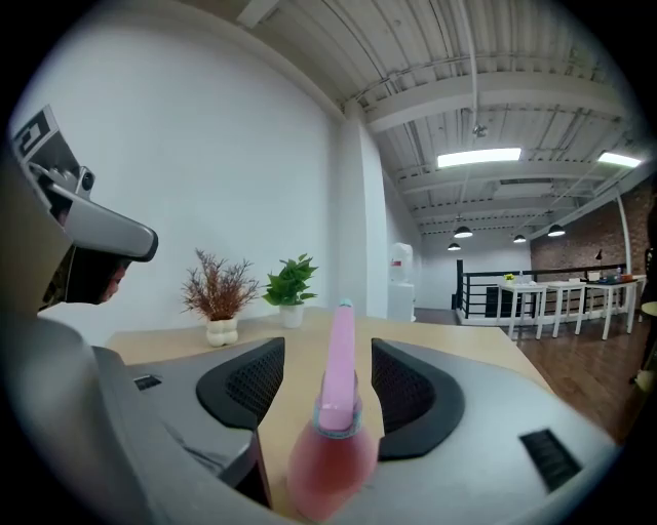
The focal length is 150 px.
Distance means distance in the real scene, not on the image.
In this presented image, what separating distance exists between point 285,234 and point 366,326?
2.201ft

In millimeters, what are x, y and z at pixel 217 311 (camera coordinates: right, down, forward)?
(-355, 160, 419)

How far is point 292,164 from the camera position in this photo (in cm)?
92.4

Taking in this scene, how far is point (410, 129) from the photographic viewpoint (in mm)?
1638

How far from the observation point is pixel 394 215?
2698 mm

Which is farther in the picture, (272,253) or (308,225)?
(308,225)

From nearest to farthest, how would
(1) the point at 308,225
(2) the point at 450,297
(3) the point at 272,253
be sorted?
1. (3) the point at 272,253
2. (1) the point at 308,225
3. (2) the point at 450,297

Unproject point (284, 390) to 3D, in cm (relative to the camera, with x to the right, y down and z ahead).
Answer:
(-8.9, 26.1, 25.3)

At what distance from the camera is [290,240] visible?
92.2cm

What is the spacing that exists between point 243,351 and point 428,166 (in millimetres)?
3379

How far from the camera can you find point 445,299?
373.2 centimetres

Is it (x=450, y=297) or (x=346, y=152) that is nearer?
(x=346, y=152)

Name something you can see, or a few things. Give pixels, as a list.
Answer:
- pink spray bottle (333, 410)

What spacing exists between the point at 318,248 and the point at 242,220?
1.826 ft

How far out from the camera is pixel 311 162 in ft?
3.476

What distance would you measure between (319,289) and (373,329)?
57.7 cm

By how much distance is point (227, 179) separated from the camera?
24.55 inches

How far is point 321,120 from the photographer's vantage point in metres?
1.153
